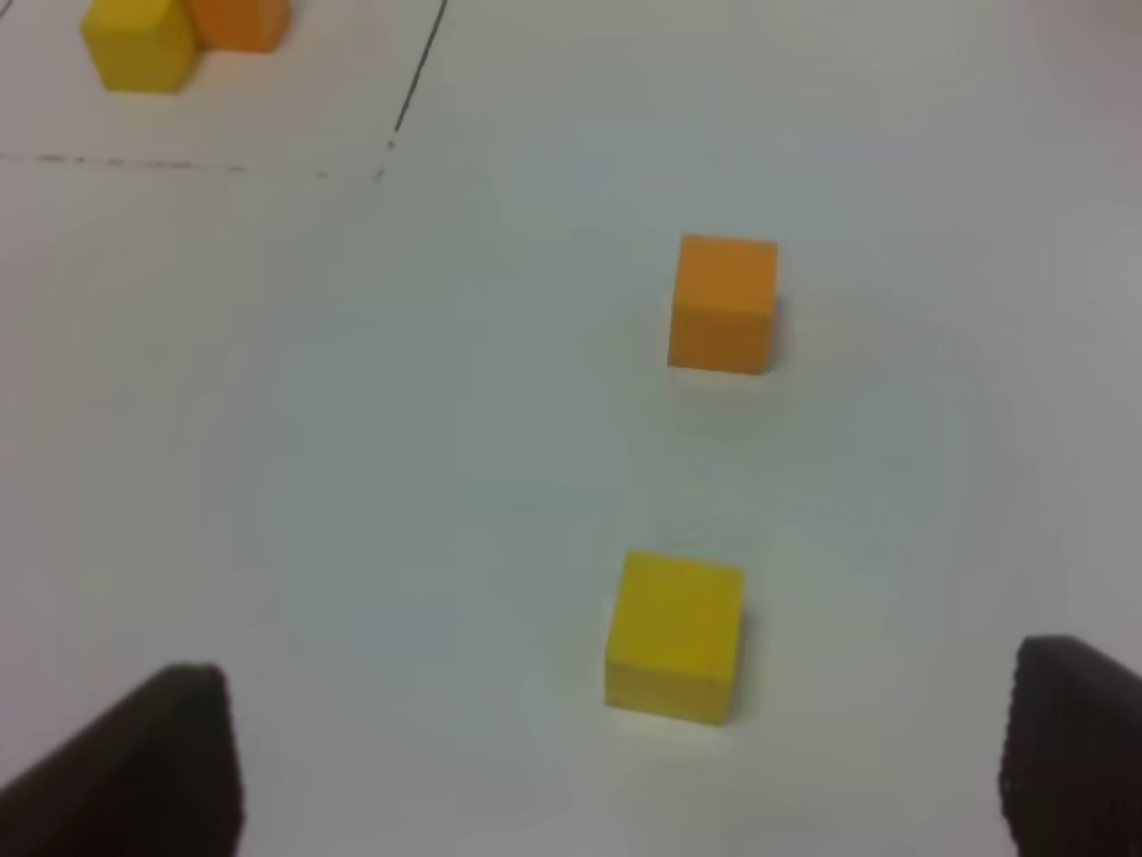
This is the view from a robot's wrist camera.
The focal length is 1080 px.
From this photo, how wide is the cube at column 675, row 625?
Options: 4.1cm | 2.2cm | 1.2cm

4.1cm

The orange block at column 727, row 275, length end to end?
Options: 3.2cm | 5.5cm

5.5cm

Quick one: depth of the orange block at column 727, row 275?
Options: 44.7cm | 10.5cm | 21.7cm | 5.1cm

44.7cm

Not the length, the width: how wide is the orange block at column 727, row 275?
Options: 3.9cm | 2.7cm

3.9cm

